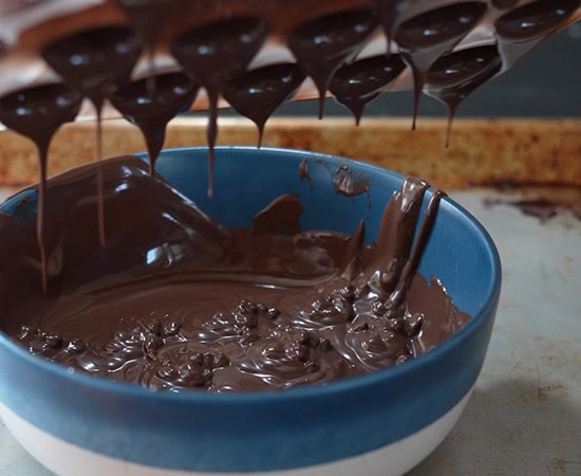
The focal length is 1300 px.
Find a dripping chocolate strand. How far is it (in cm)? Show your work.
Location: (218, 61)
Edge pixels: (209, 195), (228, 19)
Size in the image = sqrt((228 - 209)^2 + (195 - 19)^2) = 177 px
Actual size ≈ 6.0 cm
Depth = focal length * actual size / size in the image = 1300 * 6.0 / 177 = 44.1 cm
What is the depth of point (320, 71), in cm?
47.8
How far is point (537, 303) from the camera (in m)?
0.655
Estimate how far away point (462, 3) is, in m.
0.473
